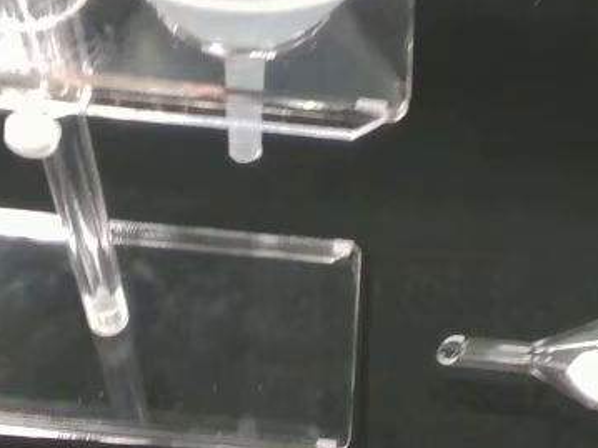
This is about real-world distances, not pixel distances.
Let me check the distance from the spot at pixel (257, 10) to the spot at pixel (347, 14). -> It's about 4.2 cm.
In this picture, how far from the camera is the spot at pixel (545, 273)? -> It's 43.2 cm away.
Which is further into the scene, the spot at pixel (427, 423) or the spot at pixel (257, 10)? -> My answer is the spot at pixel (427, 423).
